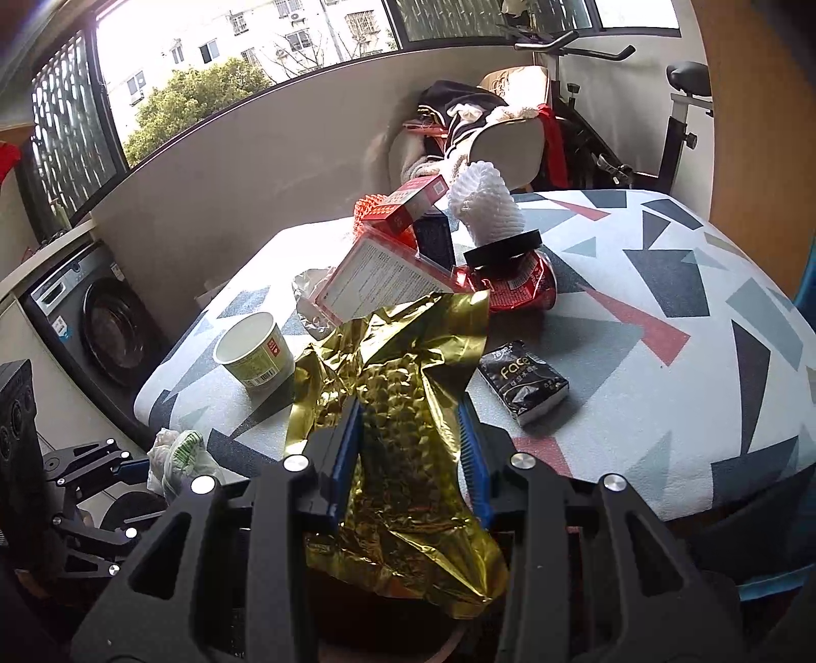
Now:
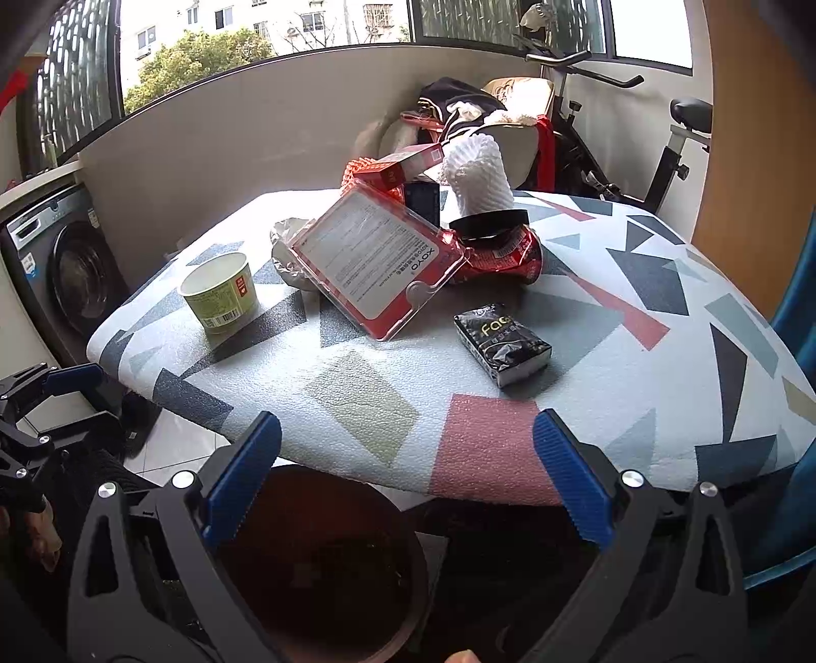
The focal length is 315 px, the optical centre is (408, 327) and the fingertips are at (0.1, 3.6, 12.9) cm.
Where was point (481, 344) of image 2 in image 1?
[501, 387]
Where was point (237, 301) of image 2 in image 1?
[272, 361]
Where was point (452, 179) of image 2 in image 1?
[458, 214]
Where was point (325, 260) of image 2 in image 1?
[348, 313]
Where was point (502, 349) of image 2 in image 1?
[520, 391]
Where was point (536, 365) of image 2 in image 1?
[554, 401]
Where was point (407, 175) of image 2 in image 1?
[413, 216]
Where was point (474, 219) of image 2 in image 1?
[486, 250]
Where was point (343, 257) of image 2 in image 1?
[365, 308]
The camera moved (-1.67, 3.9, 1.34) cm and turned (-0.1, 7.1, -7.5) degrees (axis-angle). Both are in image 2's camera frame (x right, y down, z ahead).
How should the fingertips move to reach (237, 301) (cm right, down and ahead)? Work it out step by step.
Match in image 1: (272, 361)
Lens distortion: too large to triangulate
Depth ≈ 27.1 cm
Right of the camera ≈ -16.5 cm
Down from the camera ≈ -2.5 cm
From the fingertips = (right, down, depth) - fingertips = (-16.5, -2.5, 27.1) - (0.1, 3.6, 12.9) = (-16.6, -6.1, 14.2) cm
Between the fingers? no
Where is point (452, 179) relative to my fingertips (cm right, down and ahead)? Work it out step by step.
Match in image 1: (458, 214)
Lens distortion: too large to triangulate
Depth ≈ 28.4 cm
Right of the camera ≈ 4.4 cm
Down from the camera ≈ -14.5 cm
From the fingertips = (right, down, depth) - fingertips = (4.4, -14.5, 28.4) - (0.1, 3.6, 12.9) = (4.3, -18.1, 15.5) cm
Between the fingers? no
